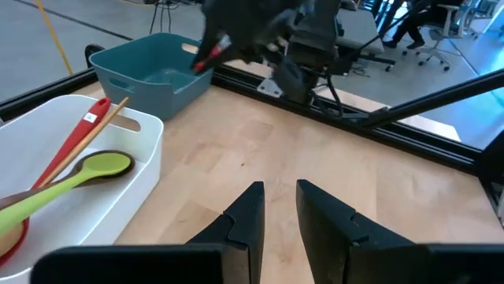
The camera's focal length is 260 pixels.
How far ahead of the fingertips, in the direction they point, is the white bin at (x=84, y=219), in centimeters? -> ~12.9 cm
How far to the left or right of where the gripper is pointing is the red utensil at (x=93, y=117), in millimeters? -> left by 191 mm
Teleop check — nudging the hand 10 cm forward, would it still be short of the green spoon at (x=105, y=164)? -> yes
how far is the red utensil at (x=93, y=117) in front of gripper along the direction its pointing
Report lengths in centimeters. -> ~18.1 cm
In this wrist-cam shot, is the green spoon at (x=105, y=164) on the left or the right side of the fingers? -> left
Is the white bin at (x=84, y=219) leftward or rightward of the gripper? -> left
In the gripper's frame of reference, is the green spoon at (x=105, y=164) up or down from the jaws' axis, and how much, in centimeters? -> down by 6.8 cm
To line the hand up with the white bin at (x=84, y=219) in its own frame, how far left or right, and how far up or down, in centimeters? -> left by 19.1 cm, then down by 11.1 cm
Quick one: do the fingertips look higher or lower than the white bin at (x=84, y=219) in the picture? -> higher
